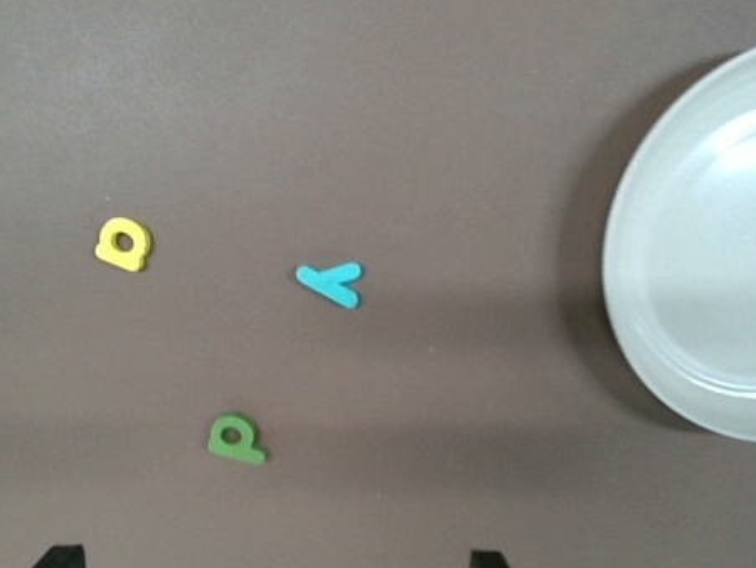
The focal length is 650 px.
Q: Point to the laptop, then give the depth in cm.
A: laptop not visible
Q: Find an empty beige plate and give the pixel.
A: (753, 257)
